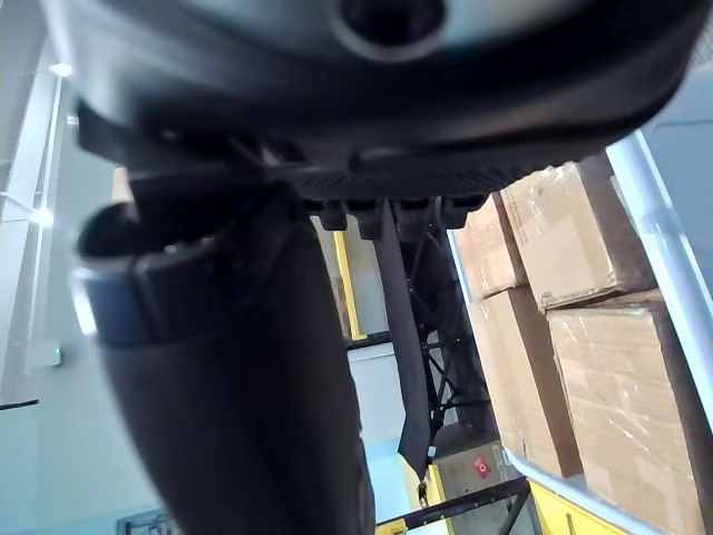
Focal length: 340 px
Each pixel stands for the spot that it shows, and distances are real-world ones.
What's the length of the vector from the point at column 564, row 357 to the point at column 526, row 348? ~2.3 in
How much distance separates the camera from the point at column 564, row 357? ~15.4 in
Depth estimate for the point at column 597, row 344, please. ~13.4 in
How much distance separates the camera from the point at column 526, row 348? ~17.6 in
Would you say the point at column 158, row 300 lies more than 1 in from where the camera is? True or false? true
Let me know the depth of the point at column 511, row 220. ~17.5 in
